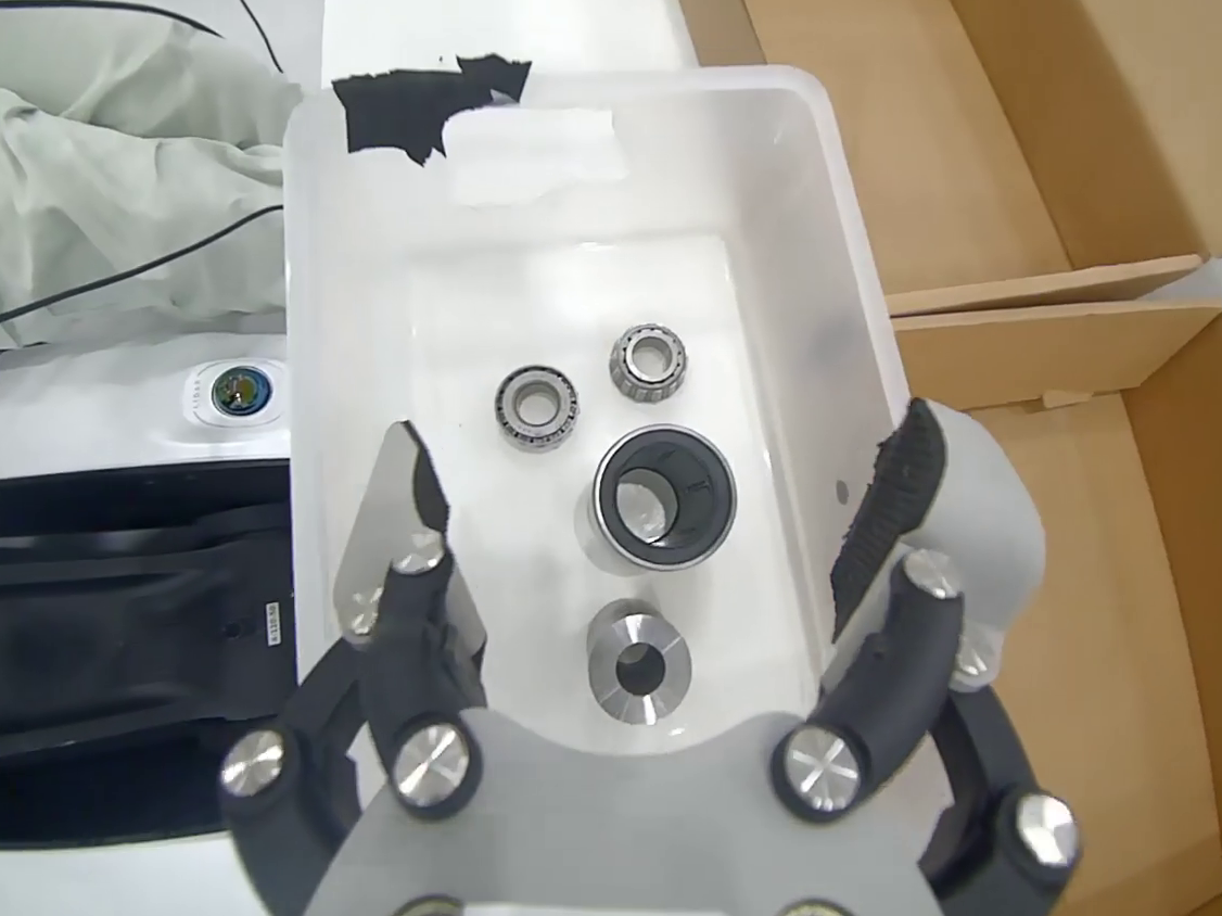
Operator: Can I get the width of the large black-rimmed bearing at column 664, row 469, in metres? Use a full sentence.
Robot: To grasp the large black-rimmed bearing at column 664, row 469, the gripper must open about 0.051 metres.
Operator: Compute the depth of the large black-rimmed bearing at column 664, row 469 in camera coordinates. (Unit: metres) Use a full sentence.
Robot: The large black-rimmed bearing at column 664, row 469 has a depth from the camera of 0.207 metres.
